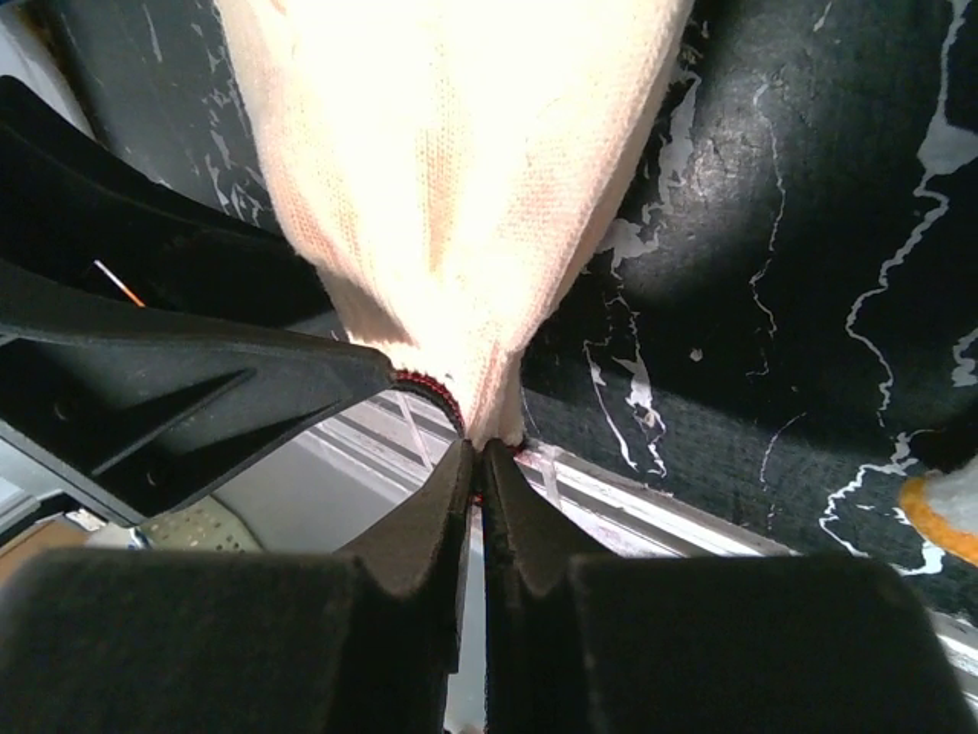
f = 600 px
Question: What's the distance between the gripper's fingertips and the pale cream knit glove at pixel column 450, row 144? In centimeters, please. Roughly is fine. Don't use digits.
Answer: seven centimetres

